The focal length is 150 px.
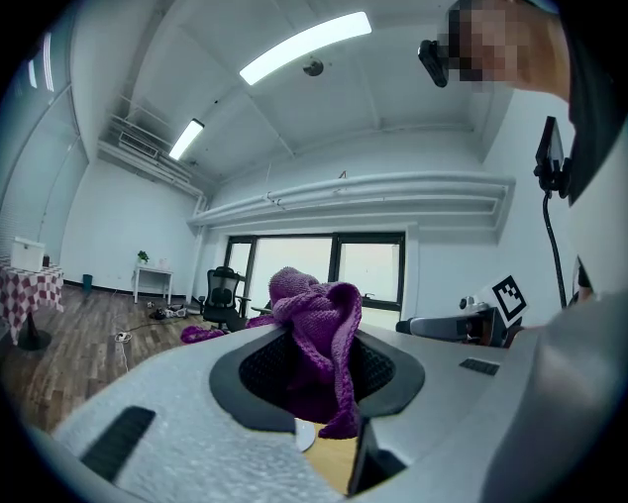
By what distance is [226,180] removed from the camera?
3.099 m

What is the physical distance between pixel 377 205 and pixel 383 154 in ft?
2.230

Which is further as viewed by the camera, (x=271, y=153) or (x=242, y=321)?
(x=271, y=153)

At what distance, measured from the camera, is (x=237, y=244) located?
307.6 centimetres

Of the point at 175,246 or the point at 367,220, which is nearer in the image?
the point at 367,220

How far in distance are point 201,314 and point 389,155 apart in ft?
10.489

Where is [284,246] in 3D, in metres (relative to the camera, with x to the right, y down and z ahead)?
(-0.499, -0.093, 2.521)

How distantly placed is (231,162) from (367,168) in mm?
2797

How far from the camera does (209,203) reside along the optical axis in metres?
3.271

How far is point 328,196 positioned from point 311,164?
0.847m

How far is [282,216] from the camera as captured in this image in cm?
221.2

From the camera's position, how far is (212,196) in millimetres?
3321

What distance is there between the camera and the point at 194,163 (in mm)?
2264

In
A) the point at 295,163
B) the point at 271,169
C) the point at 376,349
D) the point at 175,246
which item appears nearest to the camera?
the point at 376,349

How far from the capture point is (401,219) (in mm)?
1453

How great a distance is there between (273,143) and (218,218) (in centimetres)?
175.4

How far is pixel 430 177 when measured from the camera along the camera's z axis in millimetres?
955

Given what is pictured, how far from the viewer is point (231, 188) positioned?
9.624 feet

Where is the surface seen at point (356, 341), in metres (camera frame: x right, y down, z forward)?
(0.023, 0.050, 0.074)

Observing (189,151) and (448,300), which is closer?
(448,300)

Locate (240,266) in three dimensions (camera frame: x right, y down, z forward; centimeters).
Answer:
(-153.5, 32.5, 292.8)

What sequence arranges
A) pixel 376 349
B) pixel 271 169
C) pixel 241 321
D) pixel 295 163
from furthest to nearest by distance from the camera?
pixel 271 169
pixel 295 163
pixel 241 321
pixel 376 349

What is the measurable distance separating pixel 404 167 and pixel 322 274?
1715mm
